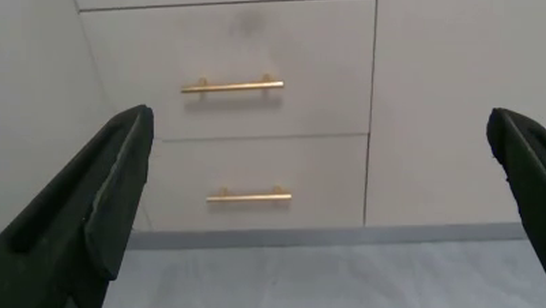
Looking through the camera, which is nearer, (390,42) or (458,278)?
(390,42)

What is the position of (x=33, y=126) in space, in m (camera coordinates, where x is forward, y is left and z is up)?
(0.752, 0.397, 0.047)

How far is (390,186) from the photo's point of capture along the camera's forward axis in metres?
0.83

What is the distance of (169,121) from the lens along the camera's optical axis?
2.402 feet

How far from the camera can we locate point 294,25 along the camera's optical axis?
0.61 metres

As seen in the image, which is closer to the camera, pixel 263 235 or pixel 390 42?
pixel 390 42

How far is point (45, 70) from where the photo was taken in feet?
2.21

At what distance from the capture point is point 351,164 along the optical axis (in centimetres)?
79.2

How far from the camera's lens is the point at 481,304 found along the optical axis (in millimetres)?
824

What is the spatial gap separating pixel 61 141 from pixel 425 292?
71.4 cm

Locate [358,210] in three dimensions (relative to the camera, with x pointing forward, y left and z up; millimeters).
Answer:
(879, -170, -111)

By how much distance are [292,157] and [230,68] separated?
8.05 inches

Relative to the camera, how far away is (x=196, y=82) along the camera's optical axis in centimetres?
68.0

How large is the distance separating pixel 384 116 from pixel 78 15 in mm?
482

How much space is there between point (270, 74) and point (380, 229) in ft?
1.46

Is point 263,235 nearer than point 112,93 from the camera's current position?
No

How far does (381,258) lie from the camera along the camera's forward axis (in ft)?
2.98

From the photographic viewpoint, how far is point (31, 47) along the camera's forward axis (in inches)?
25.50

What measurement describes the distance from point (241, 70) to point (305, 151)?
0.19m

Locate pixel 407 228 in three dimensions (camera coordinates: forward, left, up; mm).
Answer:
(926, -282, -154)

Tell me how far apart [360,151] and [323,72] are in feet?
0.58
